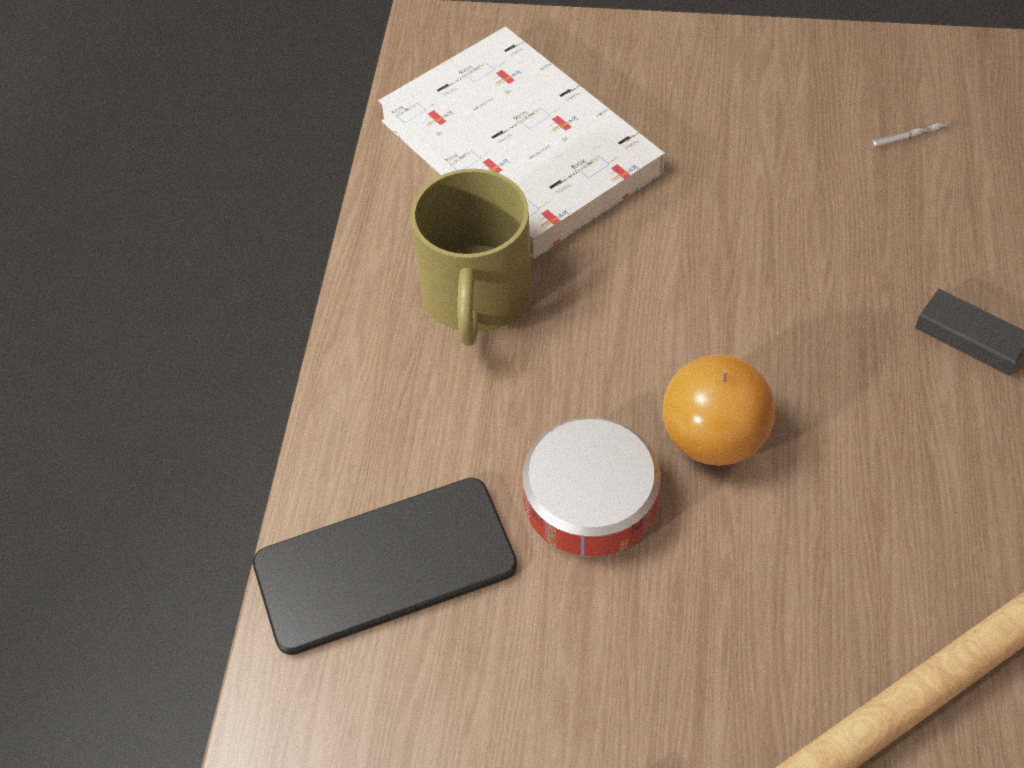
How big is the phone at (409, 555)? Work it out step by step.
Real span ≈ 15.2 cm
Edges: (265, 605), (501, 524)
Span in the image = √((501 - 265)² + (605 - 524)²) = 250 px
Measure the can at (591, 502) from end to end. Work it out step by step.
Real span ≈ 8.8 cm
Edges: (591, 417), (591, 556)
Span in the image = 556 - 417 = 139 px
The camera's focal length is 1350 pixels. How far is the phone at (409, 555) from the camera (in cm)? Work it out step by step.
Distance = focal length · real span / span in the image = 1350 · 15.2 / 250 = 82.1 cm
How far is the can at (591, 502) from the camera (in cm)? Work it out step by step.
Distance = focal length · real span / span in the image = 1350 · 8.8 / 139 = 85.5 cm
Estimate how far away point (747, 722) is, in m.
0.772
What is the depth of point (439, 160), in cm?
101.3
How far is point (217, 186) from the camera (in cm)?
204.1
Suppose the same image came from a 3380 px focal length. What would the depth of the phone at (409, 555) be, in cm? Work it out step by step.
Distance = focal length · real span / span in the image = 3380 · 15.2 / 250 = 205.5 cm
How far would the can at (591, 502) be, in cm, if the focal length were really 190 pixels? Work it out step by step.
Distance = focal length · real span / span in the image = 190 · 8.8 / 139 = 12.0 cm
